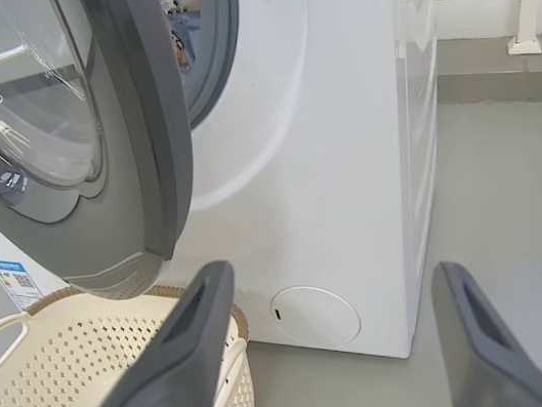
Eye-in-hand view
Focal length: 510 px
Q1. How far do you reckon pixel (471,238) is from pixel (388,163)? (Unit: centimeters)
A1. 38.8 cm

Q2. How much distance lies between pixel (357,105) and pixel (156,94), point to point? (Unit: centimeters)
A2. 18.4 cm

Q3. How far back from the lens is pixel (471,238)? (Unit: centimeters)
A3. 73.2 cm

Q4. Do you think pixel (475,156) or pixel (388,163) is closer to the camera?
A4. pixel (388,163)

